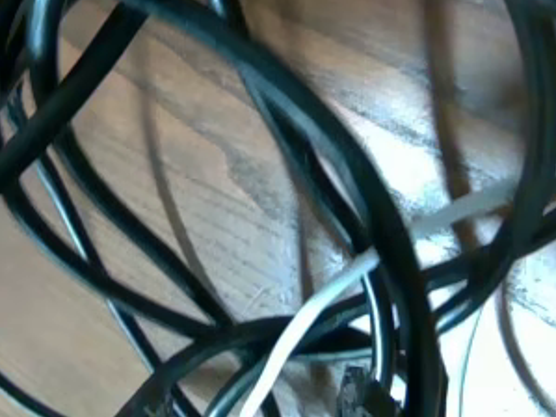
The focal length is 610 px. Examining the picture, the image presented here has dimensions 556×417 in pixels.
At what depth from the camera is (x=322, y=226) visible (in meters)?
0.143

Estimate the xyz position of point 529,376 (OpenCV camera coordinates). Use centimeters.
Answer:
(5.2, 3.5, 12.8)

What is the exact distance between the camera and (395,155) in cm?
12.6

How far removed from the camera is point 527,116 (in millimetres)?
110

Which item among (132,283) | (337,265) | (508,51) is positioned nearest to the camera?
(508,51)

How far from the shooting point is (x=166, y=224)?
17.2 centimetres

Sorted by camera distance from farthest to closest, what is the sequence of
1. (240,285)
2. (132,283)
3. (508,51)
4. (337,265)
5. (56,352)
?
1. (56,352)
2. (132,283)
3. (240,285)
4. (337,265)
5. (508,51)

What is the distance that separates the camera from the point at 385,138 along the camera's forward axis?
126 millimetres

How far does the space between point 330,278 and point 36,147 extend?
76 millimetres

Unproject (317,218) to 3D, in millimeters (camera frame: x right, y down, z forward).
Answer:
(9, 2, 143)

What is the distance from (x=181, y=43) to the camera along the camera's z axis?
14.6 cm

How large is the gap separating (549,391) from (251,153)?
83 mm

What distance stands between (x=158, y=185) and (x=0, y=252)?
10.3 cm

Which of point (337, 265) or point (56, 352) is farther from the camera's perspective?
point (56, 352)

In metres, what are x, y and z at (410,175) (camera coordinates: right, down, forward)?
(0.027, -0.007, 0.126)

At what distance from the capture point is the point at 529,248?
0.111m

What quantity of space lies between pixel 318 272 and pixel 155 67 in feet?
0.217

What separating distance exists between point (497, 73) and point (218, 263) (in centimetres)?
8.8

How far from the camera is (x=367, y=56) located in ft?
0.398

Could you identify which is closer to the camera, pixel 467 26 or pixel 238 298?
pixel 467 26

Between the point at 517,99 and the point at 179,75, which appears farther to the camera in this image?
the point at 179,75

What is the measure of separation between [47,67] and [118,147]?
0.266 feet

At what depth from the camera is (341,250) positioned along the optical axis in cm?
14.2
